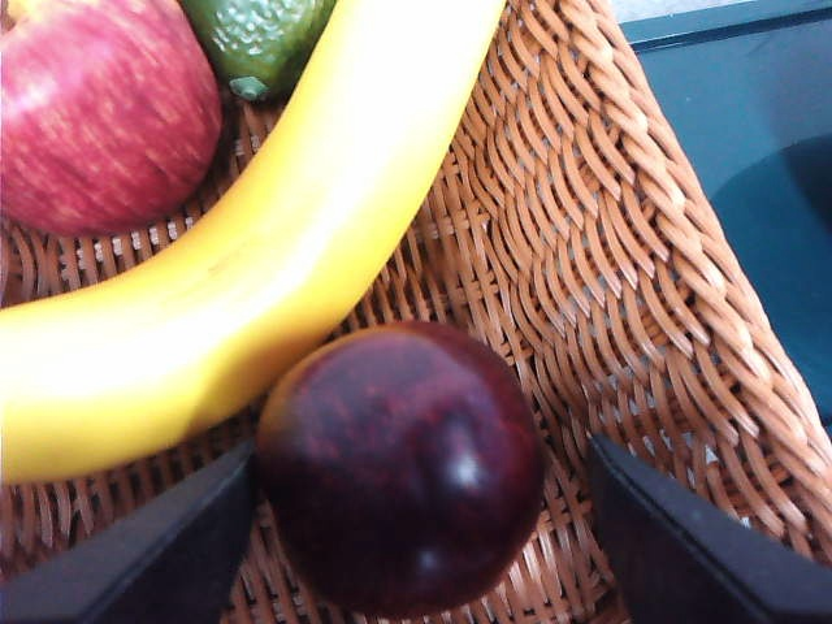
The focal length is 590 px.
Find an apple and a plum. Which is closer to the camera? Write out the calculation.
Apple: pixel (105, 109), depth ≈ 12.5 cm
Plum: pixel (401, 469), depth ≈ 9.8 cm
Compare the depths: 9.8 < 12.5
Closer: plum
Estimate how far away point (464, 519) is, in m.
0.098
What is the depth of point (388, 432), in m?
0.101
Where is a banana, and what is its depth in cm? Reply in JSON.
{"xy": [248, 248], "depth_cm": 13.2}
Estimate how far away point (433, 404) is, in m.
0.103
